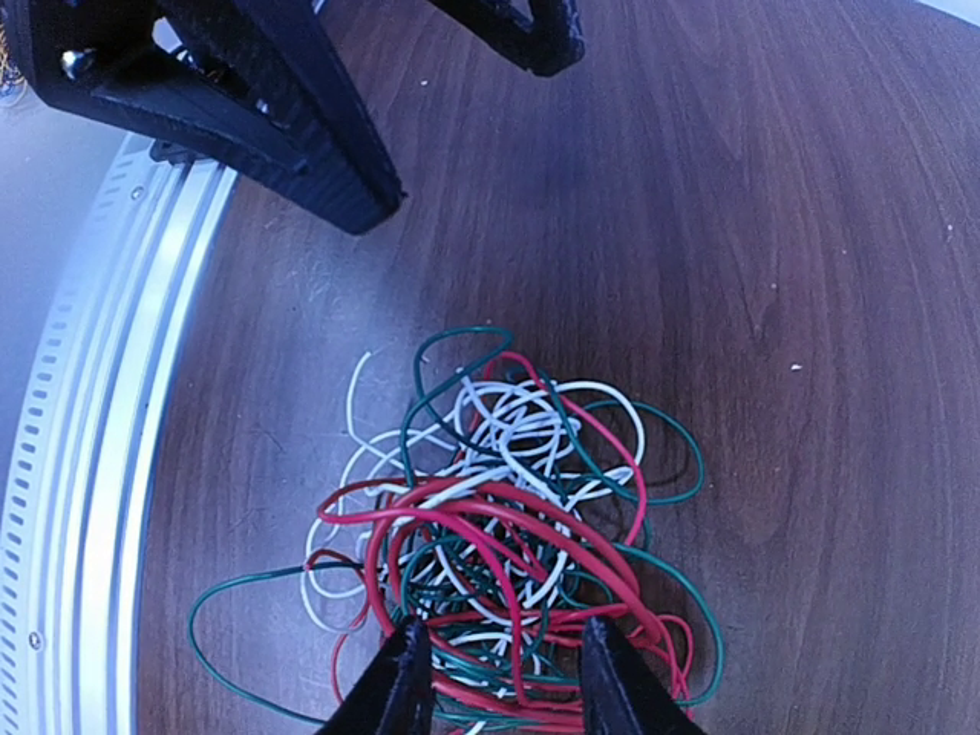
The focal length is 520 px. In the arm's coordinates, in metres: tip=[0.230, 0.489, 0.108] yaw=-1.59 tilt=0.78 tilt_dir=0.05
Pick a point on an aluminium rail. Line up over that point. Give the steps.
Aluminium rail: at (91, 383)
Where the gripper would land: (520, 608)
Offset right in the picture ≈ -0.233 m
Offset up in the picture ≈ 0.093 m
Picture right, in the arm's axes = (cos(yaw), sin(yaw)) = (cos(-1.59), sin(-1.59)) = (-0.019, -1.000)
Picture up, in the arm's axes = (-sin(yaw), cos(yaw)) = (1.000, -0.019)
Move = offset right · picture right + offset up · picture up = -0.233 · (-0.019, -1.000) + 0.093 · (1.000, -0.019) = (0.097, 0.231) m
New position = tip + move = (0.230, 0.489) + (0.097, 0.231) = (0.327, 0.720) m
Length of the move = √(0.097² + 0.231²) = 0.251 m
Already lined up (within 0.02 m)? 0.251 ≥ 0.02, so no
